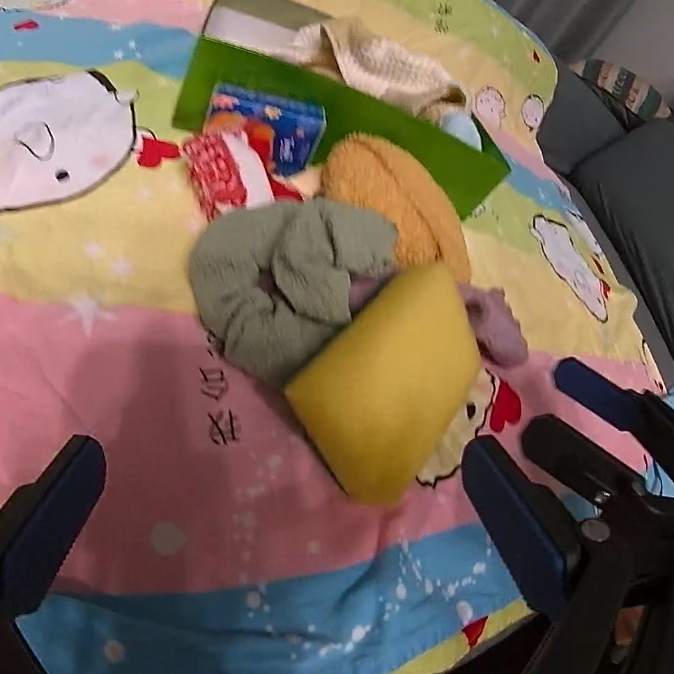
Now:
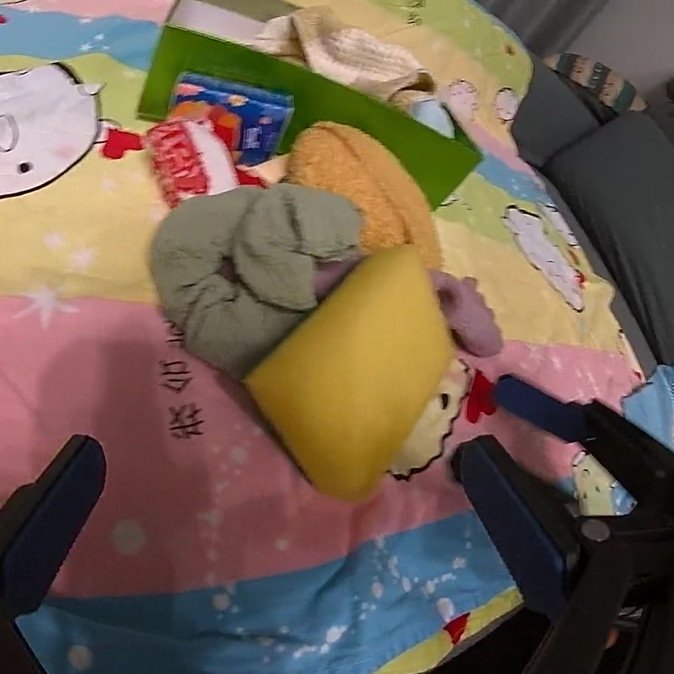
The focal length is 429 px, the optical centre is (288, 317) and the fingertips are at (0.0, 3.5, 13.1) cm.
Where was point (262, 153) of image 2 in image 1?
[296, 165]
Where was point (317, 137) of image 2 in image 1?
[351, 152]
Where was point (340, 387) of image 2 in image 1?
[372, 397]
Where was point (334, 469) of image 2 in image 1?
[365, 476]
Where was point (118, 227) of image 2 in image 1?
[157, 237]
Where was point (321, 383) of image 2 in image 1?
[354, 393]
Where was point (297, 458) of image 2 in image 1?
[331, 465]
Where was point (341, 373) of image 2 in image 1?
[373, 383]
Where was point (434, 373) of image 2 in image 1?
[462, 384]
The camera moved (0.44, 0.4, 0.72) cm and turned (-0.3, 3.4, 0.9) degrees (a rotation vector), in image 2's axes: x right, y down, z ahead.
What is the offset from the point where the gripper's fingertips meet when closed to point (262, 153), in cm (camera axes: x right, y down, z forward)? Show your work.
In image 1: (296, 165)
Lens distortion: small
Corrected for the turn = (296, 165) rotated by (0.3, -3.4, -0.9) degrees = (268, 162)
Parallax in y = 162 - 153 = 9 px, too small to triangulate
Depth ≈ 26.6 cm
Right of the camera ≈ -1.7 cm
Down from the camera ≈ -10.7 cm
From the fingertips = (right, down, depth) - fingertips = (-1.7, -10.7, 26.6) - (0.0, 3.5, 13.1) = (-1.7, -14.2, 13.5) cm
Between the fingers? no
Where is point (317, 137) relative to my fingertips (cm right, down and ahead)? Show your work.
In image 1: (351, 152)
Lens distortion: small
Corrected for the turn = (351, 152) rotated by (0.3, -3.4, -0.9) degrees = (323, 150)
Parallax in y = 150 - 137 = 13 px
Pixels from centre = 150 - 317 = -167 px
Depth = (focal length × move down - pixels from centre × move ahead) / parallax = (429 × 0.4 - (-167) × 0.72) / 13 = (171.6 - (-120.24)) / 13 = 291.84 / 13 = 22.4 cm
Right of the camera ≈ 1.6 cm
Down from the camera ≈ -10.1 cm
From the fingertips = (right, down, depth) - fingertips = (1.6, -10.1, 22.4) - (0.0, 3.5, 13.1) = (1.6, -13.6, 9.3) cm
Between the fingers? no
